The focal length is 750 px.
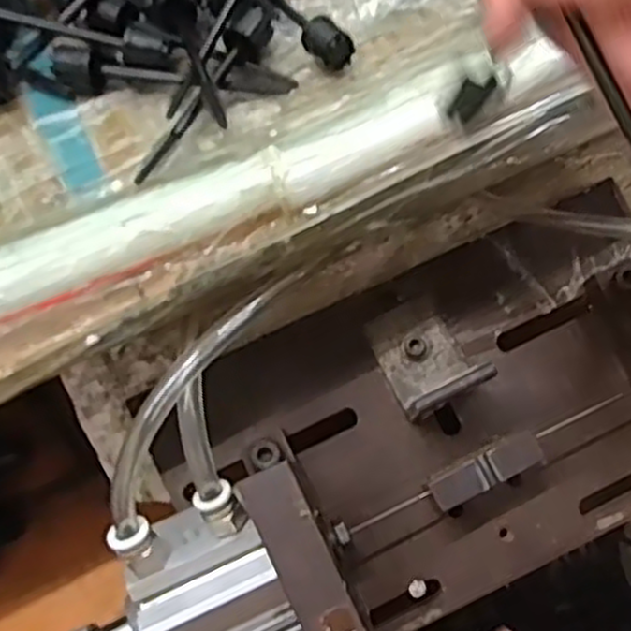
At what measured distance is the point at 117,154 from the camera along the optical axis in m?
0.301

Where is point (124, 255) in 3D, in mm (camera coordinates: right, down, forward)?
(-60, -18, 262)

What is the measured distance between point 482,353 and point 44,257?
0.601ft

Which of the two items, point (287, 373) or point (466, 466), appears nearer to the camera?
point (466, 466)

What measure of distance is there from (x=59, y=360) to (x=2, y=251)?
0.039m

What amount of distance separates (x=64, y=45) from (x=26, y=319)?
11.1 centimetres

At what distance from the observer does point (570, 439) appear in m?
0.327

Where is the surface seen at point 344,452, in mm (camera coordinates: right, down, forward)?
(14, 62, 334)

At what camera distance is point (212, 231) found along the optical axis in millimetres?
264

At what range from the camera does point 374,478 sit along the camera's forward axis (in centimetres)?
33.0

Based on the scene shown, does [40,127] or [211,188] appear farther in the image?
[40,127]

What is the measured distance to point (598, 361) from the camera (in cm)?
33.4

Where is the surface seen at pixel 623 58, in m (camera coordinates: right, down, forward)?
(0.076, -0.062, 0.184)

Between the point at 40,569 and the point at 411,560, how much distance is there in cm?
18.0

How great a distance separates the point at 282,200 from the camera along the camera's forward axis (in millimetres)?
266

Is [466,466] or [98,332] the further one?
[466,466]

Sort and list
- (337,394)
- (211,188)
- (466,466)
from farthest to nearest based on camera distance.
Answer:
1. (337,394)
2. (466,466)
3. (211,188)

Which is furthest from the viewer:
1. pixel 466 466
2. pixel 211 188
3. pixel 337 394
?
pixel 337 394

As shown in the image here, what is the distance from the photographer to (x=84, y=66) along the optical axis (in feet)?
1.007

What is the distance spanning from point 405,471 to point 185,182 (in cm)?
15.3

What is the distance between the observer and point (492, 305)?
0.345m

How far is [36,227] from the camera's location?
0.913 feet

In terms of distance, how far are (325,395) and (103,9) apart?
0.569ft
